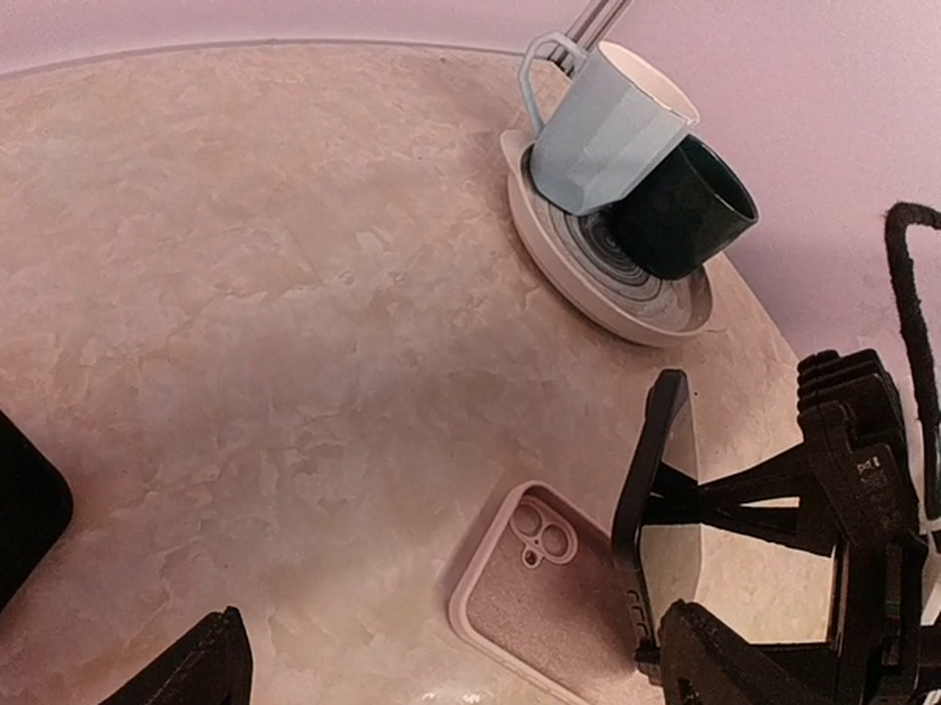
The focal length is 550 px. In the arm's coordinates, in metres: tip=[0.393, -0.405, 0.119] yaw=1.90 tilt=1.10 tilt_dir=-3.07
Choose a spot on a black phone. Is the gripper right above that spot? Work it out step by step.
Black phone: pixel (650, 498)
Where the gripper would land: (318, 664)
Error right in the image ≈ 0.068 m
Error up in the image ≈ 0.040 m
Image right, in the arm's axes = (cos(yaw), sin(yaw)) = (cos(1.90), sin(1.90)) = (-0.323, 0.946)
Image up, in the arm's axes = (-sin(yaw), cos(yaw)) = (-0.946, -0.323)
Move = error right × image right + error up × image up = 0.068 × (-0.323, 0.946) + 0.040 × (-0.946, -0.323) = (-0.060, 0.051) m
Goal = tip + move = (0.393, -0.405) + (-0.060, 0.051) = (0.333, -0.354) m
Length of the move = √((-0.060)² + 0.051²) = 0.079 m
Lined up (within 0.02 m)? 0.079 ≥ 0.02, so no
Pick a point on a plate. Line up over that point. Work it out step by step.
Plate: pixel (600, 295)
Where the gripper would land: (318, 664)
Error right in the image ≈ 0.141 m
Error up in the image ≈ 0.200 m
Image right, in the arm's axes = (cos(yaw), sin(yaw)) = (cos(1.90), sin(1.90)) = (-0.323, 0.946)
Image up, in the arm's axes = (-sin(yaw), cos(yaw)) = (-0.946, -0.323)
Move = error right × image right + error up × image up = 0.141 × (-0.323, 0.946) + 0.200 × (-0.946, -0.323) = (-0.235, 0.069) m
Goal = tip + move = (0.393, -0.405) + (-0.235, 0.069) = (0.158, -0.336) m
Length of the move = √((-0.235)² + 0.069²) = 0.245 m
Already lined up (within 0.02 m)? 0.245 ≥ 0.02, so no
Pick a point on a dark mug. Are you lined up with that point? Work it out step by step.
Dark mug: pixel (692, 209)
Where the gripper would land: (318, 664)
Error right in the image ≈ 0.201 m
Error up in the image ≈ 0.263 m
Image right, in the arm's axes = (cos(yaw), sin(yaw)) = (cos(1.90), sin(1.90)) = (-0.323, 0.946)
Image up, in the arm's axes = (-sin(yaw), cos(yaw)) = (-0.946, -0.323)
Move = error right × image right + error up × image up = 0.201 × (-0.323, 0.946) + 0.263 × (-0.946, -0.323) = (-0.314, 0.105) m
Goal = tip + move = (0.393, -0.405) + (-0.314, 0.105) = (0.079, -0.300) m
Length of the move = √((-0.314)² + 0.105²) = 0.331 m
Lined up (within 0.02 m)? 0.331 ≥ 0.02, so no
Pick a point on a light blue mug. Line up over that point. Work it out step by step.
Light blue mug: pixel (610, 130)
Where the gripper would land: (318, 664)
Error right in the image ≈ 0.122 m
Error up in the image ≈ 0.281 m
Image right, in the arm's axes = (cos(yaw), sin(yaw)) = (cos(1.90), sin(1.90)) = (-0.323, 0.946)
Image up, in the arm's axes = (-sin(yaw), cos(yaw)) = (-0.946, -0.323)
Move = error right × image right + error up × image up = 0.122 × (-0.323, 0.946) + 0.281 × (-0.946, -0.323) = (-0.305, 0.025) m
Goal = tip + move = (0.393, -0.405) + (-0.305, 0.025) = (0.088, -0.380) m
Length of the move = √((-0.305)² + 0.025²) = 0.306 m
Already lined up (within 0.02 m)? 0.306 ≥ 0.02, so no
